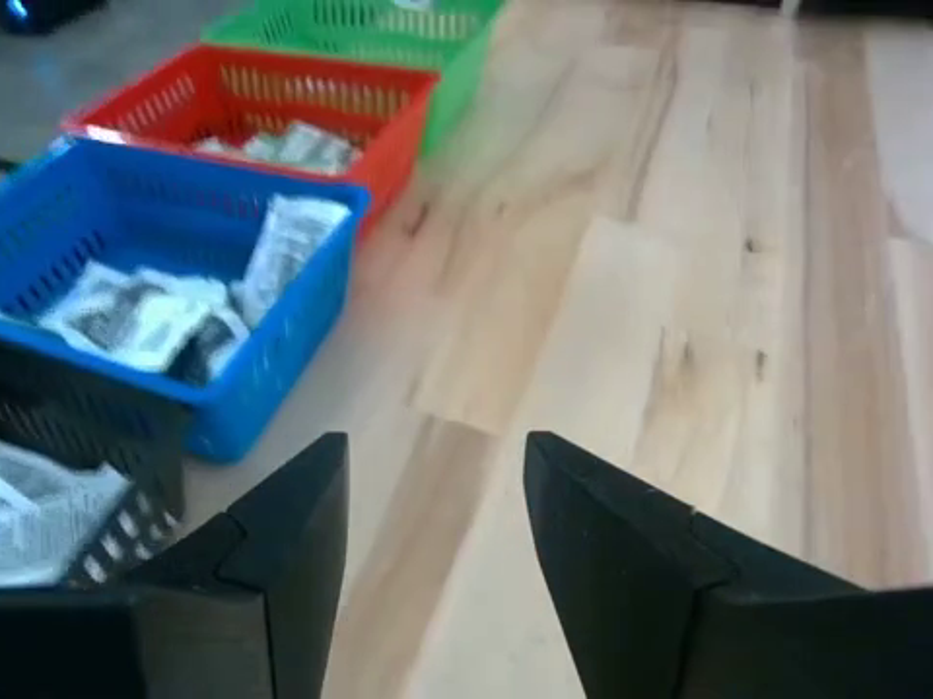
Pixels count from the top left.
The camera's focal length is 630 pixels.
[request] Looking through the gripper camera, what's the vertical distance between the gripper's aim line and the green bin at (354, 30), in cm? Round it.
[reply] 12 centimeters up
[request] Please give the horizontal and the vertical move that line up the jaws with the blue bin at (127, 206). Give it in cm. Round it.
[reply] 13 centimeters to the left, then 2 centimeters up
[request] If the end effector wanted to touch the white wipe packet at (304, 220), how should it shift along each of its own axes, in cm? Round it.
[reply] 4 centimeters to the left, then 2 centimeters up, then 16 centimeters forward
[request] For alignment with the green bin at (354, 30), what lateral step should the arm take, in cm? Round it.
[reply] 3 centimeters to the left
